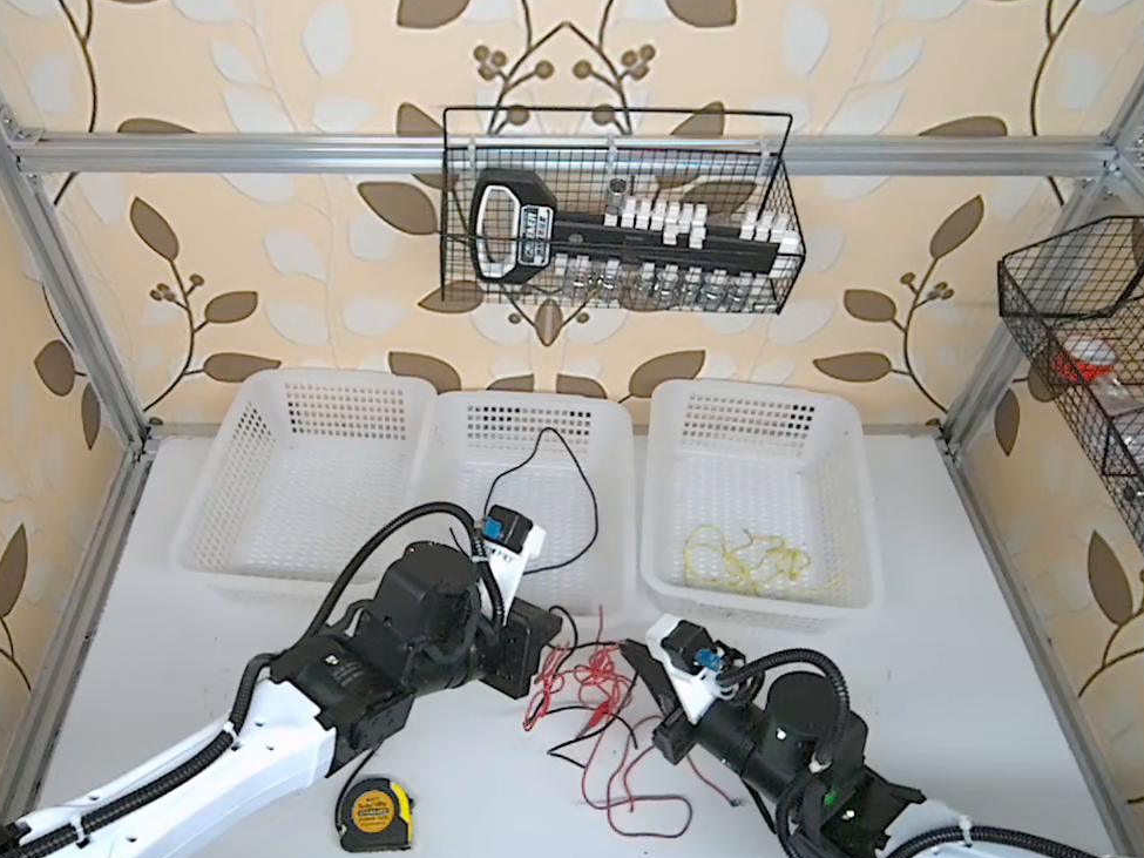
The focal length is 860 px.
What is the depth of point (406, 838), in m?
0.84
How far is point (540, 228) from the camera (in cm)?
85.0
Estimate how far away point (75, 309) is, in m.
1.08
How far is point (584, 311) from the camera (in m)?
1.11
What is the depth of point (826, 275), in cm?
105.5
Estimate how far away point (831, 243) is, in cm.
102.5
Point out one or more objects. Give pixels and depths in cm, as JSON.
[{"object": "yellow cable", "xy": [762, 565], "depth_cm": 105.8}, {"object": "red item in wire basket", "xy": [1065, 363], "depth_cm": 83.3}, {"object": "yellow black tape measure", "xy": [379, 815], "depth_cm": 85.2}, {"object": "black socket set holder", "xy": [519, 228], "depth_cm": 85.3}]
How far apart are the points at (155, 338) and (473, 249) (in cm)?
50.8
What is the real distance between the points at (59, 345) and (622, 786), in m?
0.86
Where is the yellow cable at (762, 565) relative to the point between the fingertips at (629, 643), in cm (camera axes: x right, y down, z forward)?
20.3, -5.9, 25.5
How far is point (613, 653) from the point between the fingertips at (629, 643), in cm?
2.2
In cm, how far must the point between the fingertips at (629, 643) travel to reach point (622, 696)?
9.5
